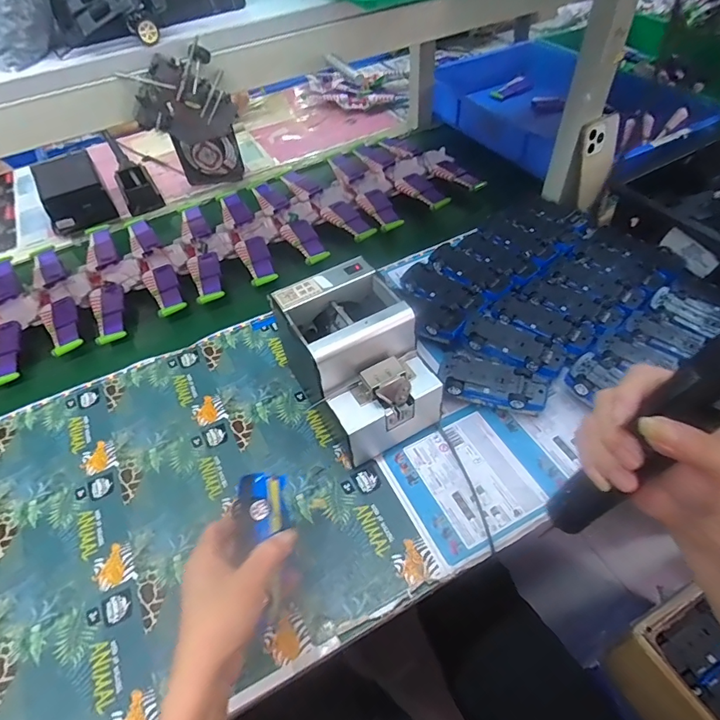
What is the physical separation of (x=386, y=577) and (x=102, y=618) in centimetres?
28.3

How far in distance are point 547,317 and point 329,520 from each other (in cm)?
38.8

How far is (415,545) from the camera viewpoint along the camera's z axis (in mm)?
472

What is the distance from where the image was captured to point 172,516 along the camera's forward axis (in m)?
0.511

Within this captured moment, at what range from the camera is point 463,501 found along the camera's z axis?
19.61 inches

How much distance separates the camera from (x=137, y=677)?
1.362ft

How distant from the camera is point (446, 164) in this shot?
0.943m

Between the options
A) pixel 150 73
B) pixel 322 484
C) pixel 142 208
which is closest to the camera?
pixel 150 73

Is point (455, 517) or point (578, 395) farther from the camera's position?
point (578, 395)

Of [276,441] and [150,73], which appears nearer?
[150,73]

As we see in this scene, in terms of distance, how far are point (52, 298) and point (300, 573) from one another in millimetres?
619

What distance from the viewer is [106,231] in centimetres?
85.0

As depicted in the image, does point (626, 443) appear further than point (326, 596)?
No

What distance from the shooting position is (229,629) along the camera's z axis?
344mm

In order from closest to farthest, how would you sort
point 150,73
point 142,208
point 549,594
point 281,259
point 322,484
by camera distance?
point 150,73, point 322,484, point 281,259, point 142,208, point 549,594

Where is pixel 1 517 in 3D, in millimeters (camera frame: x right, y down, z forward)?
(-413, 181, 524)

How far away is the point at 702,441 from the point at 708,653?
37.2 cm

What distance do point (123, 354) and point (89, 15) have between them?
1.493 ft

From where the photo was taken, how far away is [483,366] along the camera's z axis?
563mm

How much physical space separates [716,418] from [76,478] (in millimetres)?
631

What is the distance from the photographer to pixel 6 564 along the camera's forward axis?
19.24 inches

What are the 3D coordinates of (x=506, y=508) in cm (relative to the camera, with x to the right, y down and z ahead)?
(15.9, 16.1, 49.3)

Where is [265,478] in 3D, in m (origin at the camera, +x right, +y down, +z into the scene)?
(-0.086, 0.108, 0.413)
